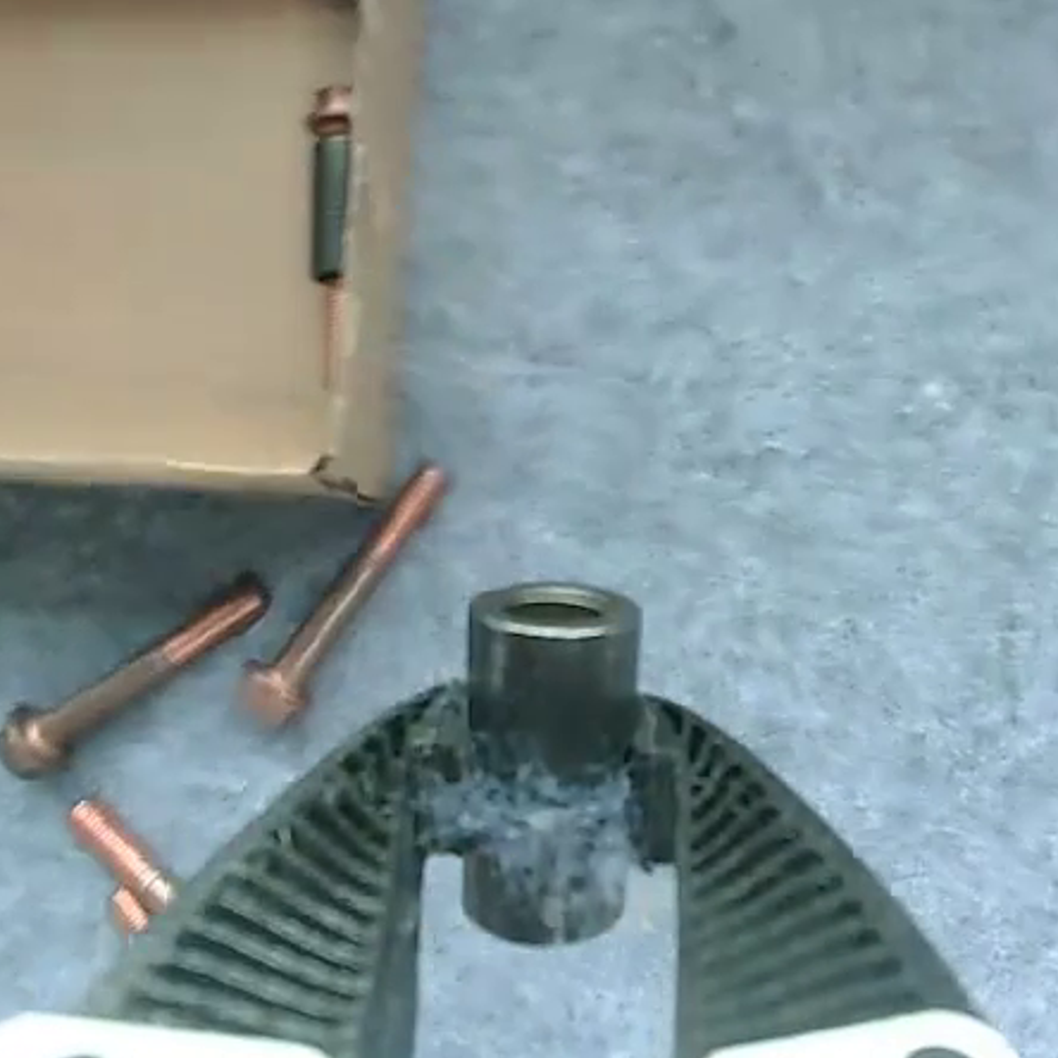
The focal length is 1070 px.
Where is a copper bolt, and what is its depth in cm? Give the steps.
Location: (277, 687)
Edge pixels: (257, 715), (419, 467)
Size in pixels = sqrt((419 - 257)^2 + (715 - 467)^2) = 296 px
Actual size: about 7.3 cm
Depth = focal length * actual size / size in pixels = 1070 * 7.3 / 296 = 26.4 cm
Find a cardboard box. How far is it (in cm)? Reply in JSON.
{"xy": [70, 289], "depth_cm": 28.8}
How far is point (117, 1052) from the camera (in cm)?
7.1
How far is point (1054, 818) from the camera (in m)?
0.257
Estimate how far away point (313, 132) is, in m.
0.271
